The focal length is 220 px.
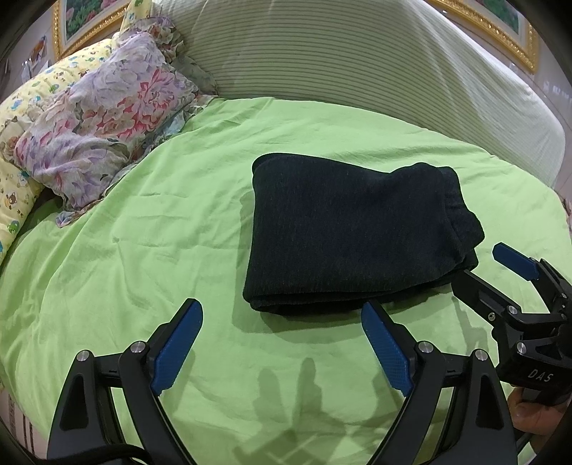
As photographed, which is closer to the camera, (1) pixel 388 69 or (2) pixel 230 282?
(2) pixel 230 282

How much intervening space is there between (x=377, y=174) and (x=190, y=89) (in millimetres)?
438

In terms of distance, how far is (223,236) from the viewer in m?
0.237

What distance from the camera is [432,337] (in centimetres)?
16.6

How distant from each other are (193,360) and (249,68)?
1.722ft

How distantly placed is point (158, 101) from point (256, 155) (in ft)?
0.801

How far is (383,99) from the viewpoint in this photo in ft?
1.135

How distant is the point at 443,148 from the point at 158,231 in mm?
497

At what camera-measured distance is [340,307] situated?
191 millimetres

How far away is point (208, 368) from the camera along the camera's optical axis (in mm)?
155

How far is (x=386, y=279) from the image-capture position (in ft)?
0.511

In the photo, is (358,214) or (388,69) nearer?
(358,214)

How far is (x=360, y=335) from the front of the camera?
0.174 m

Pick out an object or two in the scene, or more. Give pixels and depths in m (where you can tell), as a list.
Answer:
- striped headboard cushion (358, 57): 0.294 m
- green bedsheet (143, 250): 0.220 m
- yellow cartoon-print quilt (21, 118)
- dark knit pants (350, 233): 0.172 m
- floral pillow (104, 122)

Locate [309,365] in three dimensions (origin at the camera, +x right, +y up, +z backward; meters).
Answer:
(0.022, -0.104, -0.160)

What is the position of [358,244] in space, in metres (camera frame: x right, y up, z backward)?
(0.060, -0.004, -0.168)

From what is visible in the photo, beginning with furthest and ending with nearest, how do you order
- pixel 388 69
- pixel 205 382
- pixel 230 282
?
pixel 388 69 > pixel 230 282 > pixel 205 382

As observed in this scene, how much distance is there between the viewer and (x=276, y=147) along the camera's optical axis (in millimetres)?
329
